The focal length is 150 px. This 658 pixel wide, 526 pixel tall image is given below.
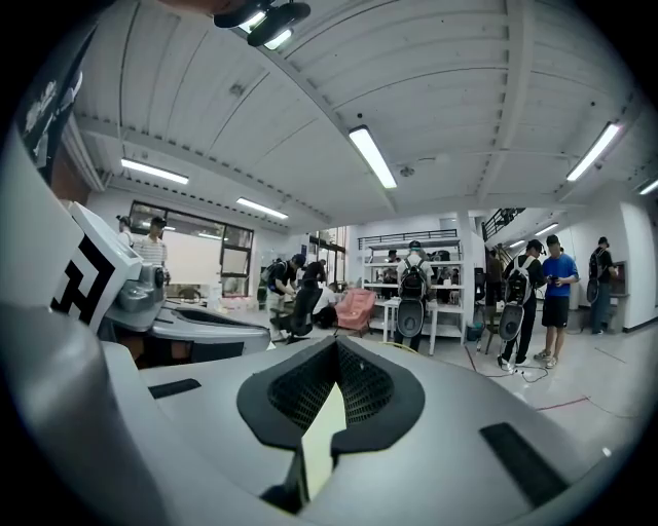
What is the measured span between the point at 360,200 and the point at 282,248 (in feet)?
10.536

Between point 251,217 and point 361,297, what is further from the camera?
point 251,217

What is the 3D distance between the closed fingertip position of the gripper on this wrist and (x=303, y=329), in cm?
212.1

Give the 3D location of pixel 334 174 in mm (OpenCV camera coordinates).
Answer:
(-55, -1487, 2385)

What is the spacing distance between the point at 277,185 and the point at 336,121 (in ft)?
6.009

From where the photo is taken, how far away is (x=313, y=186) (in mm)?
2761

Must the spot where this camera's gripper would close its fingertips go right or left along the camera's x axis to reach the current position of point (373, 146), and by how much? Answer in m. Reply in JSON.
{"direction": "right", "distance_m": 0.379}

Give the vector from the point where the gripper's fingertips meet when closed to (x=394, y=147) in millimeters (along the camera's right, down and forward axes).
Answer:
(753, -1585, 1602)

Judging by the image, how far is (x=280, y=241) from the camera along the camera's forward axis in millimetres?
5124

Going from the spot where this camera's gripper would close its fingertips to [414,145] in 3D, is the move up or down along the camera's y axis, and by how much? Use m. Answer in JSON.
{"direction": "up", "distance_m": 1.587}

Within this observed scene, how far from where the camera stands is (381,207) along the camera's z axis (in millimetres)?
3516

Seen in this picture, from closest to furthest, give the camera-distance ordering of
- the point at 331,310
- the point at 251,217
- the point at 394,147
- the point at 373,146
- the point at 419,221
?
the point at 373,146
the point at 394,147
the point at 331,310
the point at 251,217
the point at 419,221

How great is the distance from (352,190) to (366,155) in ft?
4.497

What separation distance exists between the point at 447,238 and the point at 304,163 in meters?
2.688

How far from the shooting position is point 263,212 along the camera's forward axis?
394.6 cm

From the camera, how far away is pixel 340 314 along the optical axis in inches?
109.08

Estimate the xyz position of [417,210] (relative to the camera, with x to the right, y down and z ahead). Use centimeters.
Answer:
(180.2, -118.9, 317.0)

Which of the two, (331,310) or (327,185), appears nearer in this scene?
(327,185)

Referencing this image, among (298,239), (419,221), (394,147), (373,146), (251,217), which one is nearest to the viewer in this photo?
(373,146)

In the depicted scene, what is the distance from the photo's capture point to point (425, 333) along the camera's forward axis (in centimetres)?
236.6

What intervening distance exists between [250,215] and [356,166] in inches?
136.62

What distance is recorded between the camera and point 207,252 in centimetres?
339.4

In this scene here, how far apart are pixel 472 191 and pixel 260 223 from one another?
5.488 metres

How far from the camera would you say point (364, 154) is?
151.1 cm

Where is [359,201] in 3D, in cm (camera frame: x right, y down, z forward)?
(48.4, -137.8, 334.7)

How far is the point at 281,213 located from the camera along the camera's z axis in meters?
3.230
